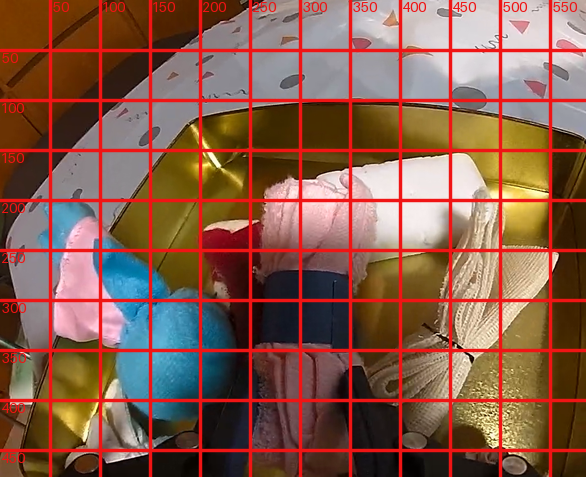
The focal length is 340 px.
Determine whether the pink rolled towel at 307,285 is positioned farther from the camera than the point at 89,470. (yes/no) Yes.
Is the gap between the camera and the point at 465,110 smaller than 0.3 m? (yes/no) Yes.
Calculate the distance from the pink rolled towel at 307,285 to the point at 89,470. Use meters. 0.096 m.
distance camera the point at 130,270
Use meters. 0.137 m.
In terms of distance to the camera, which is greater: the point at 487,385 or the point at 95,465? The point at 487,385.
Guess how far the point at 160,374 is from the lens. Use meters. 0.128 m.
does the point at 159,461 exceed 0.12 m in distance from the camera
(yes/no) No.
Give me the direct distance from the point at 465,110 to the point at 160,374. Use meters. 0.205 m.
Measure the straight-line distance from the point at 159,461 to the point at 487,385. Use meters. 0.142 m.
